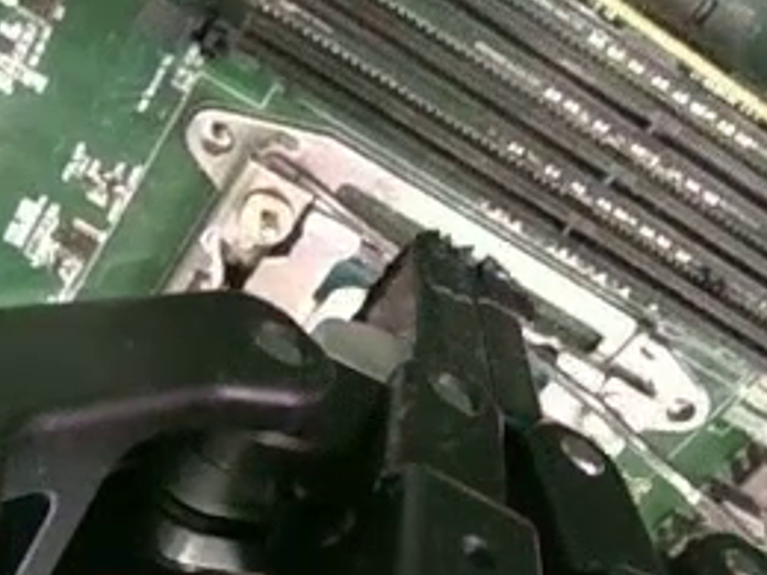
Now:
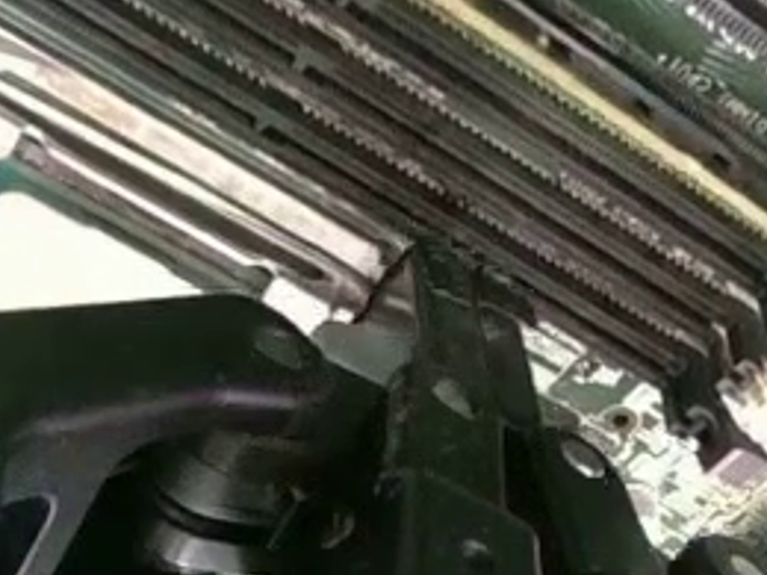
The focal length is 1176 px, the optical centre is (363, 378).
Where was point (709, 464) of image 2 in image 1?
out of view
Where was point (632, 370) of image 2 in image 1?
out of view
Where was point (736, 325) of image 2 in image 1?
out of view
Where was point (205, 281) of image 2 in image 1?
hidden
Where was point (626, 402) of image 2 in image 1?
out of view
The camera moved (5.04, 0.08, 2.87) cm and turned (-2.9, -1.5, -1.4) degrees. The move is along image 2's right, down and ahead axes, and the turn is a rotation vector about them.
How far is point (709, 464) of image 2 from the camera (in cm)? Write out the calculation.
Same point in image 1: out of view, so can't triangulate
Depth ≈ 16.3 cm
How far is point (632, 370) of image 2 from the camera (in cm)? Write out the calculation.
Same point in image 1: out of view, so can't triangulate
Depth ≈ 17.3 cm
